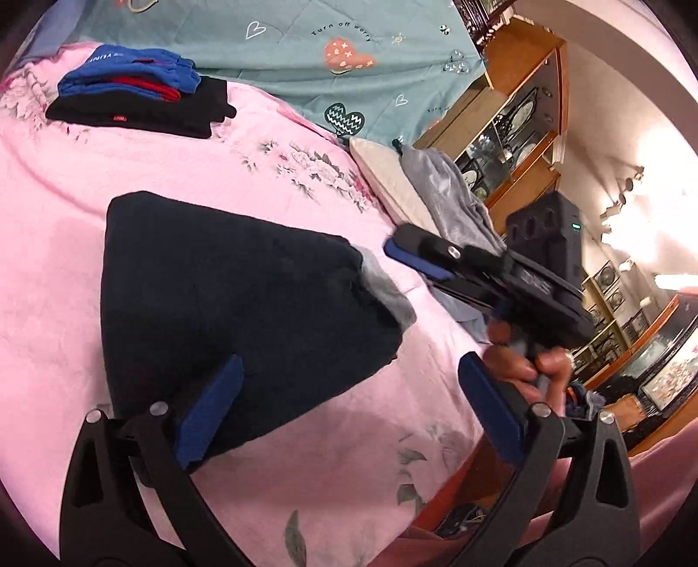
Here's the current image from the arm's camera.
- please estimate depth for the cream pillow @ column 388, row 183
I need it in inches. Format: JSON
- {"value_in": 27}
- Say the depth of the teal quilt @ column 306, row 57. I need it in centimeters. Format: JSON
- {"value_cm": 49}
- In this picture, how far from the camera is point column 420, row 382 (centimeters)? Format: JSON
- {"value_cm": 27}
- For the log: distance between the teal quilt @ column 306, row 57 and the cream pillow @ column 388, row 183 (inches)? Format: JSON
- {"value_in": 16}
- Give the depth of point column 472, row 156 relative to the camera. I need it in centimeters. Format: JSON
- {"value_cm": 147}
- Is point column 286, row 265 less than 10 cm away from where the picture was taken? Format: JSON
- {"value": false}
